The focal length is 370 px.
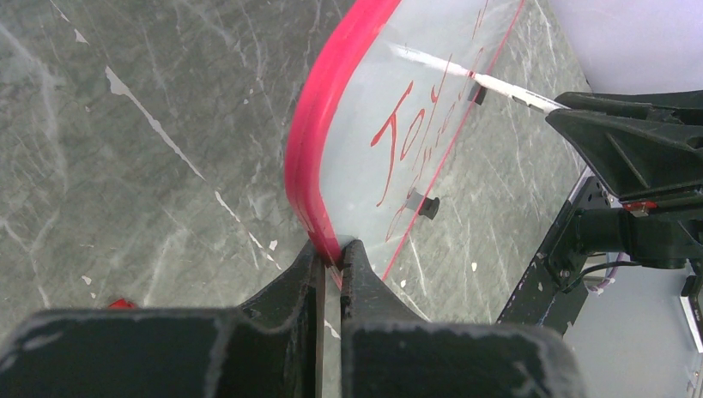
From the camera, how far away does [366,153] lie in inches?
5.21

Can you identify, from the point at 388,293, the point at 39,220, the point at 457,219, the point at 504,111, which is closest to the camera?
the point at 388,293

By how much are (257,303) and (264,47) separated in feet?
0.954

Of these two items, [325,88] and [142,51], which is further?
[142,51]

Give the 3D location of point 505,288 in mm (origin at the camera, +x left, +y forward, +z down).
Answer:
(-190, 455, 111)

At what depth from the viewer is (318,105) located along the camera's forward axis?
9.2 cm

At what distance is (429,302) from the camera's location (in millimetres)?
390

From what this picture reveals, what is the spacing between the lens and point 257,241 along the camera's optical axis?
0.302 meters

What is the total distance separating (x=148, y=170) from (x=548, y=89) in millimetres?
552

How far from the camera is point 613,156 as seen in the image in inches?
9.77

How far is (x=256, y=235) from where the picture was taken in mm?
302

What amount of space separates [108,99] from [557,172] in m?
0.556

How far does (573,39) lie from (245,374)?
30.99 inches

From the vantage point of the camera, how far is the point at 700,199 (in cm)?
22.6

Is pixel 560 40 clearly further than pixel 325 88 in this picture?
Yes

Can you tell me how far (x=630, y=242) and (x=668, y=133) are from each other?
30.9 centimetres

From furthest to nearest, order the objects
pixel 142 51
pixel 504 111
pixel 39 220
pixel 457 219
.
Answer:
pixel 504 111 > pixel 457 219 > pixel 142 51 > pixel 39 220

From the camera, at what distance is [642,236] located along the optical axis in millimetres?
443

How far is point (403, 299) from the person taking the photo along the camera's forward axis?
14.69 inches

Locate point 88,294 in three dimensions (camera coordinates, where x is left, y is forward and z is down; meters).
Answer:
(0.172, 0.240, 0.063)

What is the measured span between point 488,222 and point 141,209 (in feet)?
1.215

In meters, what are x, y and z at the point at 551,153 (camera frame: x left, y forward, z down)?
(-0.295, 0.542, -0.066)

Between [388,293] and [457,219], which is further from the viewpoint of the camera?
[457,219]
